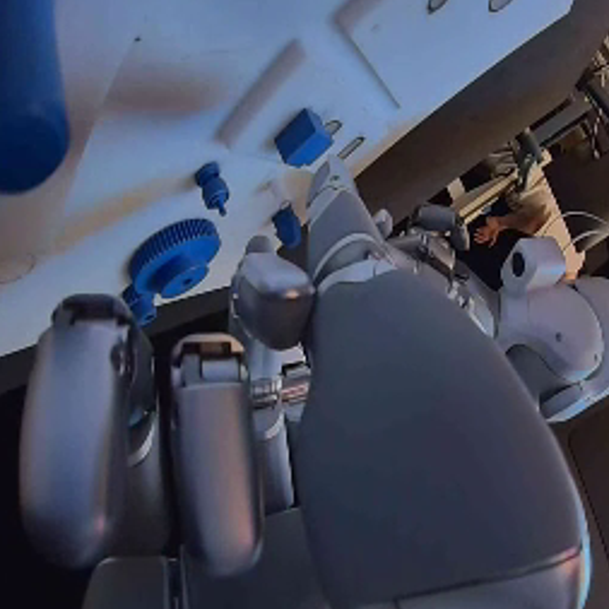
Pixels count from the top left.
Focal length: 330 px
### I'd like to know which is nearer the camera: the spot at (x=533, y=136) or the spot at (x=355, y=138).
spot at (x=355, y=138)

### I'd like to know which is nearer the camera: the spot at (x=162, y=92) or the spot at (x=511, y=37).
spot at (x=162, y=92)

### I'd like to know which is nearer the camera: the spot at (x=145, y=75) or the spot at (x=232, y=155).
spot at (x=145, y=75)

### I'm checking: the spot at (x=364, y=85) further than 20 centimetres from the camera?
No

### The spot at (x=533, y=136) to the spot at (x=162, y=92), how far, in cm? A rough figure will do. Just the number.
129

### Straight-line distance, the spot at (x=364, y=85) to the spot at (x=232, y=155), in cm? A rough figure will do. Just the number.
8

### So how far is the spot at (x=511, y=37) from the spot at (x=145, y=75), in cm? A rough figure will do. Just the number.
22

